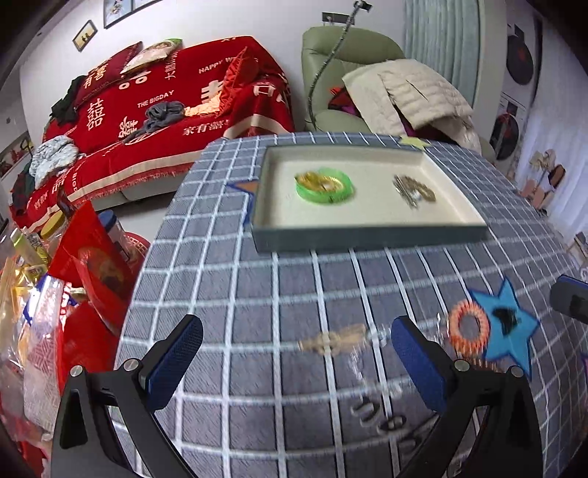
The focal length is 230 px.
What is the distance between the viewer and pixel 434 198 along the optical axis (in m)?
0.293

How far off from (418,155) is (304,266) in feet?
1.042

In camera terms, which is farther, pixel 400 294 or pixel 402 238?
pixel 402 238

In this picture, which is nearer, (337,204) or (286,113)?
(337,204)

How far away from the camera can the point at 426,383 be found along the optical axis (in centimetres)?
6.7

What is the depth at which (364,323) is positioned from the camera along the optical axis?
0.577 feet

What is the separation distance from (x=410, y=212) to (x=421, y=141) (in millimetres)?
351

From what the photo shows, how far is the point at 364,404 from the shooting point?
0.430ft

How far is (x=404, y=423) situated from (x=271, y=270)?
0.588 ft

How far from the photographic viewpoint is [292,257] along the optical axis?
0.740ft

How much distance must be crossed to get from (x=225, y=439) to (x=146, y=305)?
147 mm

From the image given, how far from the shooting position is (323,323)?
17.8cm

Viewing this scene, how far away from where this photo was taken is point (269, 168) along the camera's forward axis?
333 millimetres

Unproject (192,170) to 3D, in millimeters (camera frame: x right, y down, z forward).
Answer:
(-187, -146, 359)

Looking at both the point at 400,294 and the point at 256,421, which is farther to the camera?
the point at 400,294

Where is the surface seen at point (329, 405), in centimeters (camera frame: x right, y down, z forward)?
(2.3, 10.9, 13.3)

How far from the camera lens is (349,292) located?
7.78 inches

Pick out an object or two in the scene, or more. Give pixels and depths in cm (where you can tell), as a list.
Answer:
- tray [368, 235]: 21.4 cm
- orange bracelet [469, 327]
- beaded bracelet [415, 189]
- checked table [228, 279]: 20.9 cm
- green ring [325, 184]
